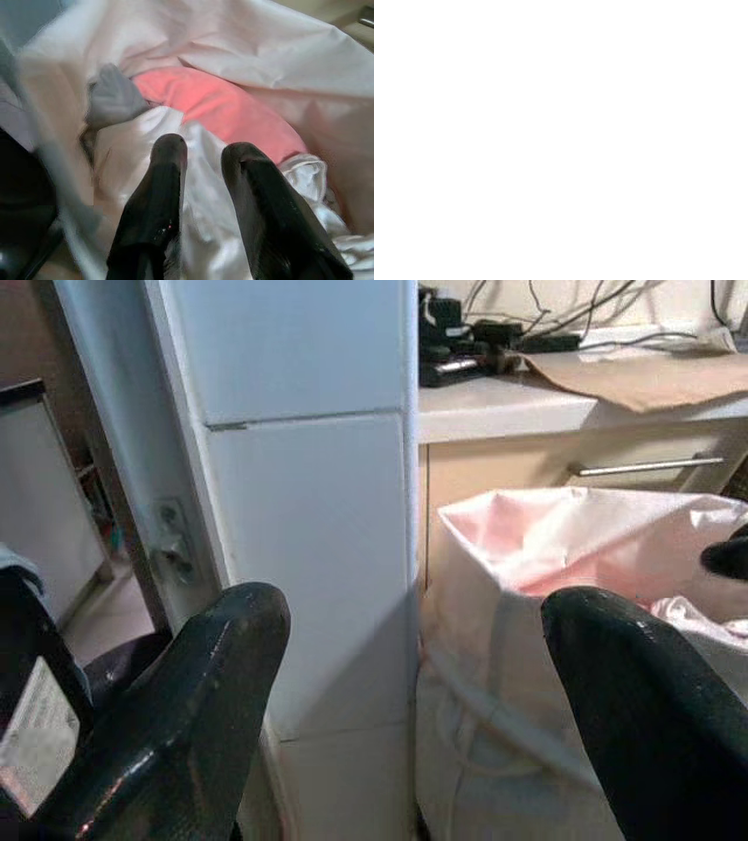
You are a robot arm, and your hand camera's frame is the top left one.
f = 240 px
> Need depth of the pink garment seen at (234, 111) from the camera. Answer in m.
0.331 m
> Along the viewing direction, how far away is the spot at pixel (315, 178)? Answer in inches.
11.8 in
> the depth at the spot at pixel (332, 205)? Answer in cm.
30.9 cm
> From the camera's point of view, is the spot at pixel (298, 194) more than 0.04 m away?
yes
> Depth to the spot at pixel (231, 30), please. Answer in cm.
28.4 cm
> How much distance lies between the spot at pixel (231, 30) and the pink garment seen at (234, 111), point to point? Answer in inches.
4.1 in
